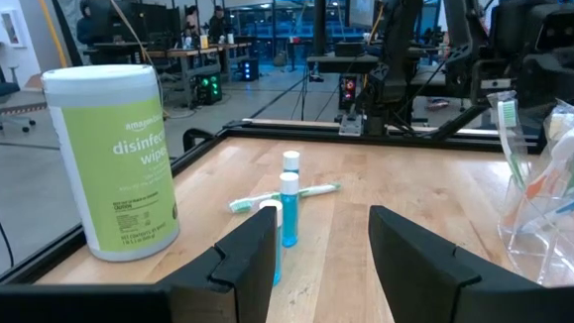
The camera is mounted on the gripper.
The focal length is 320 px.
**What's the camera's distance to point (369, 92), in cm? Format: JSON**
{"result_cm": 73.7}

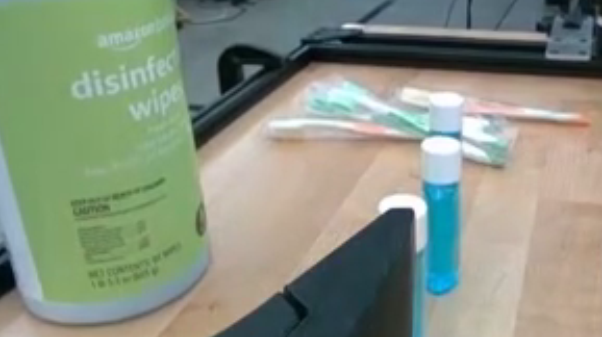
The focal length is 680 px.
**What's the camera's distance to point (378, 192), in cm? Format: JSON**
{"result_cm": 53.5}

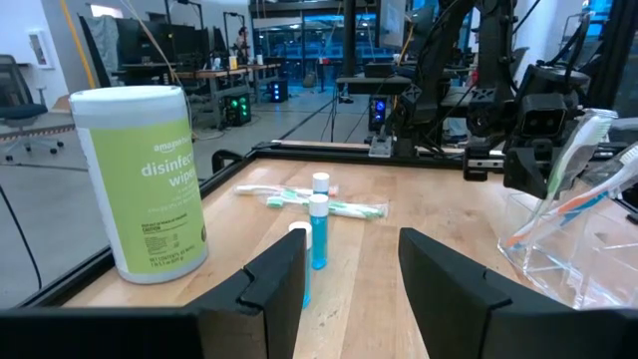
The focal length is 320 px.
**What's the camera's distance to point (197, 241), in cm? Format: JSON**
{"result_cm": 40.0}

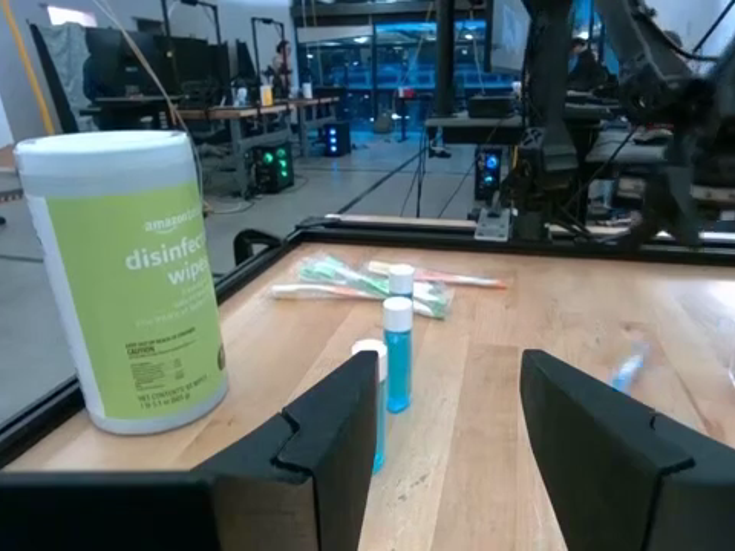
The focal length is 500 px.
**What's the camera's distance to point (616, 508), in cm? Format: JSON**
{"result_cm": 6.4}

